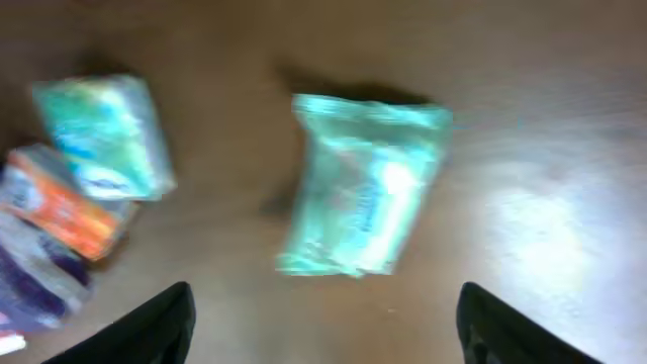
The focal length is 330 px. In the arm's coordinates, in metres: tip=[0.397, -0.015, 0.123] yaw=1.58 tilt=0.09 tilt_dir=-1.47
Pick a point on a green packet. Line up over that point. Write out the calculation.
Green packet: pixel (378, 142)
Spot straight below the gripper: (338, 167)
Error right in the picture ≈ 0.021 m
Error up in the picture ≈ 0.017 m
Picture right, in the arm's axes = (cos(yaw), sin(yaw)) = (cos(1.58), sin(1.58)) = (-0.009, 1.000)
Picture up, in the arm's axes = (-sin(yaw), cos(yaw)) = (-1.000, -0.009)
Move = error right × picture right + error up × picture up = 0.021 × (-0.009, 1.000) + 0.017 × (-1.000, -0.009) = (-0.017, 0.021) m
Goal = tip + move = (0.397, -0.015) + (-0.017, 0.021) = (0.380, 0.006) m
Distance to move = √((-0.017)² + 0.021²) = 0.027 m
Lined up already (within 0.02 m)? 0.027 ≥ 0.02, so no
